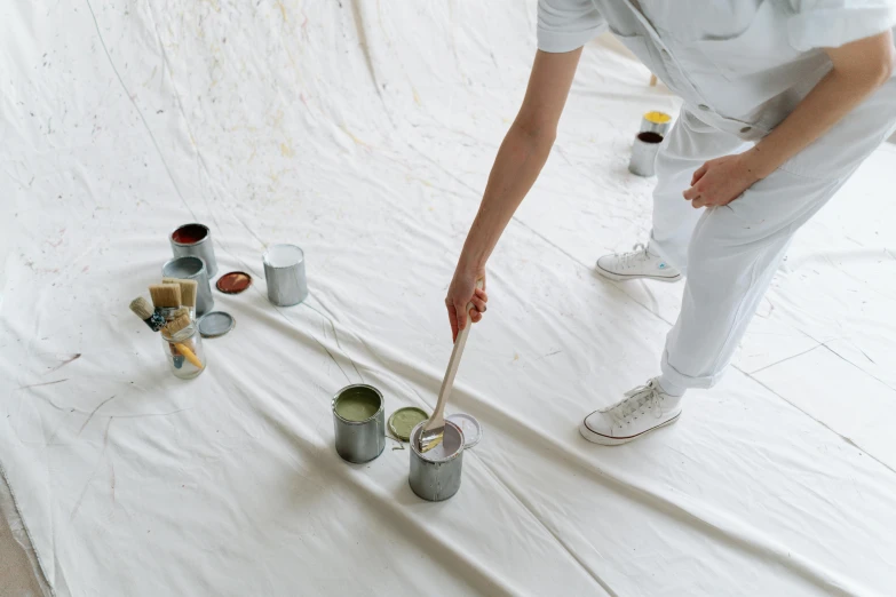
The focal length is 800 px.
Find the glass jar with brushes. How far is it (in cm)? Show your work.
Pixel: (183, 348)
Opposite edges: (177, 317), (190, 379)
Size in the image = √((190 − 177)² + (379 − 317)²) = 63 px
Physical size ≈ 14.6 cm
Depth = focal length × physical size ÷ size in the image = 800 × 14.6 ÷ 63 = 185.4 cm
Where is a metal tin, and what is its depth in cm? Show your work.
Pixel: (437, 469)
Opposite edges: (428, 500), (448, 420)
Size in the image = √((448 − 428)² + (500 − 420)²) = 82 px
Physical size ≈ 17.0 cm
Depth = focal length × physical size ÷ size in the image = 800 × 17.0 ÷ 82 = 165.9 cm
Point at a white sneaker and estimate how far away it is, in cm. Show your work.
Pixel: (632, 416)
Opposite edges: (583, 436), (680, 397)
Size in the image = √((680 − 583)² + (436 − 397)²) = 105 px
Physical size ≈ 24.4 cm
Depth = focal length × physical size ÷ size in the image = 800 × 24.4 ÷ 105 = 185.9 cm
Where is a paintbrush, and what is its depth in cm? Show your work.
Pixel: (448, 383)
Opposite edges: (425, 452), (482, 280)
Size in the image = √((482 − 425)² + (452 − 280)²) = 181 px
Physical size ≈ 38.6 cm
Depth = focal length × physical size ÷ size in the image = 800 × 38.6 ÷ 181 = 170.6 cm
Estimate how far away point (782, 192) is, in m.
1.54
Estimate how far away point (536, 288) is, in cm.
230.6
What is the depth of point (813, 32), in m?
1.30
